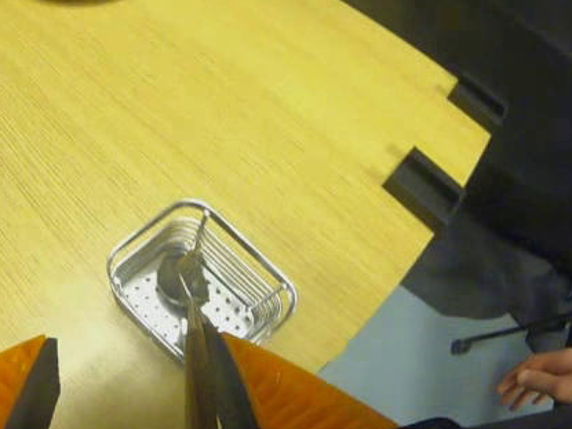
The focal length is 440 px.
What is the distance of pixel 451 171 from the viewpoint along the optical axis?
1.522ft

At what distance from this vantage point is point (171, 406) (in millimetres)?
286

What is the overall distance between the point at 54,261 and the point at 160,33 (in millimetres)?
321

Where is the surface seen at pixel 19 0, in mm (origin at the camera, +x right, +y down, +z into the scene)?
(-320, -311, 423)

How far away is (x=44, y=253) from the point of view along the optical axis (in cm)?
30.9

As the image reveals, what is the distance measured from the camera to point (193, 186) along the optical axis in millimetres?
375

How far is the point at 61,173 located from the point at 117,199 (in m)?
0.058

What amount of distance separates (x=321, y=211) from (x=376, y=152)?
4.18 inches

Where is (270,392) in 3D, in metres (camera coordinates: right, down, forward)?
(0.000, 0.056, 0.114)

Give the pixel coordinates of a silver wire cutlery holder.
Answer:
[201,279]

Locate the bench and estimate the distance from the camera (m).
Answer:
(18,166), 0.333 m

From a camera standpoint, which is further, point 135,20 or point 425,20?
point 425,20

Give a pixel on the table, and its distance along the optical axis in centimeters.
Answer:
[73, 152], 35.6 centimeters

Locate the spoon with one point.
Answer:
[192, 345]

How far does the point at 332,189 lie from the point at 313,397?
1.033ft

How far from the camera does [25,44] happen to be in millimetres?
394

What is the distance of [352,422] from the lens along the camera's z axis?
9.7 cm

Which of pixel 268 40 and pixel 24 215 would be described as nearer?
pixel 24 215

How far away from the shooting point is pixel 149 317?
31.1 cm

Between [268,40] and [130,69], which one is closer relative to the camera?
[130,69]

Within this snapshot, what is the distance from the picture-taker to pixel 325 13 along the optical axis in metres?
0.559
